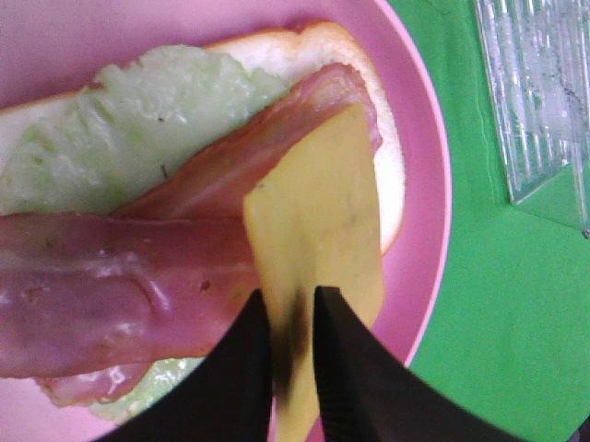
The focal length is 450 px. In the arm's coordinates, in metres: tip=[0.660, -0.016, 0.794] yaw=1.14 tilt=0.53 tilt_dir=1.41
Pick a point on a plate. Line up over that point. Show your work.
Plate: at (56, 43)
Going straight down, the gripper lands at: (292, 320)
Offset right in the image ≈ -0.045 m
Offset up in the image ≈ 0.071 m
Image right, in the arm's axes = (cos(yaw), sin(yaw)) = (cos(1.14), sin(1.14)) = (0.418, 0.909)
Image up, in the arm's axes = (-sin(yaw), cos(yaw)) = (-0.909, 0.418)
Move = offset right × image right + offset up × image up = -0.045 × (0.418, 0.909) + 0.071 × (-0.909, 0.418) = (-0.083, -0.011) m
New position = tip + move = (0.660, -0.016) + (-0.083, -0.011) = (0.577, -0.027) m
Distance to move = √((-0.083)² + (-0.011)²) = 0.084 m
Already lined up (within 0.02 m)? 0.084 ≥ 0.02, so no
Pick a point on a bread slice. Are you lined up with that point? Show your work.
Bread slice: at (289, 54)
Going straight down, the gripper lands at: (292, 320)
Offset right in the image ≈ 0.022 m
Offset up in the image ≈ 0.071 m
Image right, in the arm's axes = (cos(yaw), sin(yaw)) = (cos(1.14), sin(1.14)) = (0.418, 0.909)
Image up, in the arm's axes = (-sin(yaw), cos(yaw)) = (-0.909, 0.418)
Move = offset right × image right + offset up × image up = 0.022 × (0.418, 0.909) + 0.071 × (-0.909, 0.418) = (-0.055, 0.050) m
New position = tip + move = (0.660, -0.016) + (-0.055, 0.050) = (0.605, 0.034) m
Distance to move = √((-0.055)² + 0.050²) = 0.074 m
Lined up (within 0.02 m)? 0.074 ≥ 0.02, so no
